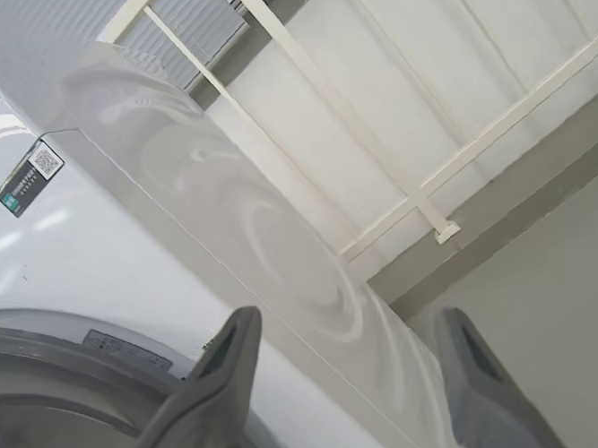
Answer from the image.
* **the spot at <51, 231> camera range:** 36.3 centimeters
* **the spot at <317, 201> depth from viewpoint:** 118.8 centimeters
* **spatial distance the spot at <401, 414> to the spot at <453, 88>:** 86.1 centimeters
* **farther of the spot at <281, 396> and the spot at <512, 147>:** the spot at <512, 147>
